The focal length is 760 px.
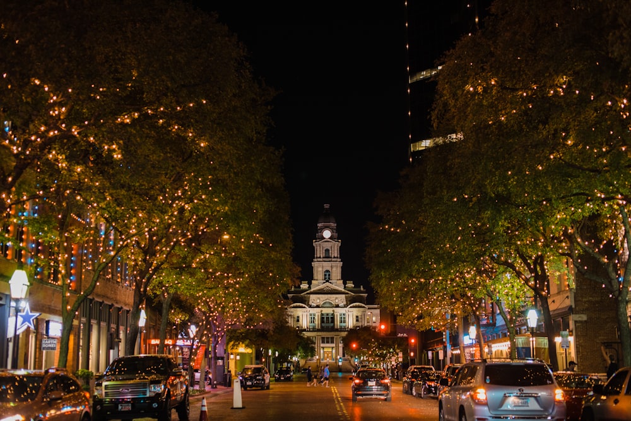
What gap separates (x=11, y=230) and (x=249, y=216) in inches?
373

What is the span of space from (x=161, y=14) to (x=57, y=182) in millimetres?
6119

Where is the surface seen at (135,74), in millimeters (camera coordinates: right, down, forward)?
(-4296, -3235, 18109)

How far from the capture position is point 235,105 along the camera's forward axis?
24562 millimetres

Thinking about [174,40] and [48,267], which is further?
[48,267]

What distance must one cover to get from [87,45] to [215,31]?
505cm

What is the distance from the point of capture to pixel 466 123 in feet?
69.5

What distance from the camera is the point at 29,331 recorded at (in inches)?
1291

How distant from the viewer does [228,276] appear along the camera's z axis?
39500 mm

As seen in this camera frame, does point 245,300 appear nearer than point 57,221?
No

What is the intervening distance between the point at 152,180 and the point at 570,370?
1839 cm

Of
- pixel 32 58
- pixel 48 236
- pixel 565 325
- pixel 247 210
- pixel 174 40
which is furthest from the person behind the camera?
pixel 565 325

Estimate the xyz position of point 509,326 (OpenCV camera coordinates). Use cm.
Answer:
(993, 594, 3888)

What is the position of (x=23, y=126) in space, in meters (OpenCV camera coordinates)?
(-7.01, -2.01, 18.23)

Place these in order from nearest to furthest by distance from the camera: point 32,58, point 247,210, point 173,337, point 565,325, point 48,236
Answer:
point 32,58 → point 48,236 → point 247,210 → point 565,325 → point 173,337

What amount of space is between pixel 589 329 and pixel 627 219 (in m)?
18.0

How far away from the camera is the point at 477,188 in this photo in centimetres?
2202

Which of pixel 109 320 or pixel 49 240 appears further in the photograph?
pixel 109 320

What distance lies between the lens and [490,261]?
33.8 m

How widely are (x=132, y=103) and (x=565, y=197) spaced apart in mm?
11877

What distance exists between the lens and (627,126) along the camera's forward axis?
54.5ft

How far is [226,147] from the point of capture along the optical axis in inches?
846

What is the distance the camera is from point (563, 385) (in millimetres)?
21234
